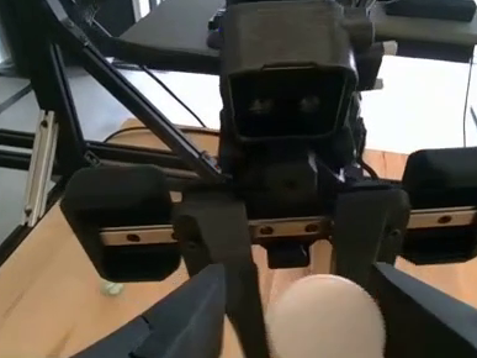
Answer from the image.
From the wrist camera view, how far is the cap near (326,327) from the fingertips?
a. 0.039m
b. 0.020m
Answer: b
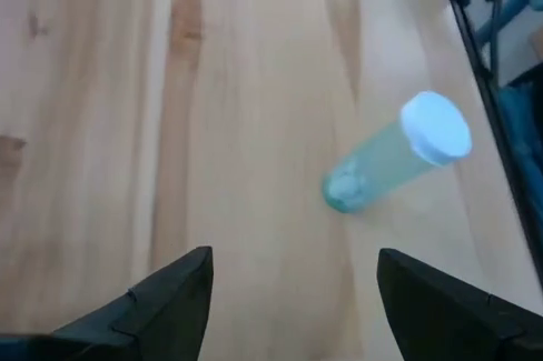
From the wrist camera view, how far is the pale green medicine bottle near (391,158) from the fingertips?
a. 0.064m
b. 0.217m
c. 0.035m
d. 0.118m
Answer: a
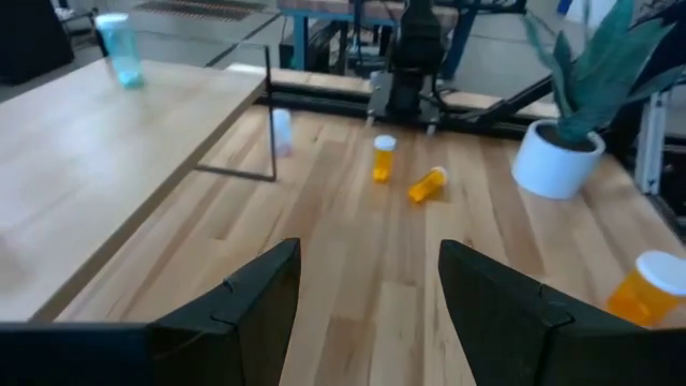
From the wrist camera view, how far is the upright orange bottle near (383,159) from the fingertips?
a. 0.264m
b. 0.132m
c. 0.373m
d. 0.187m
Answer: c
